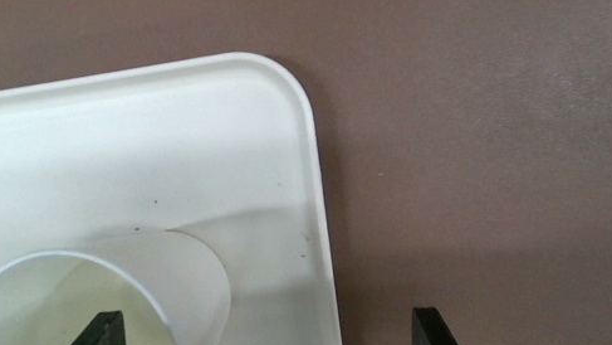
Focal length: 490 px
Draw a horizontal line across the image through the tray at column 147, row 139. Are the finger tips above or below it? Below
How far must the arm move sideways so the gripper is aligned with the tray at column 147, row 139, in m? Left by 0.060 meters
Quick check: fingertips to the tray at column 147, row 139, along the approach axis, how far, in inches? 2.7 inches
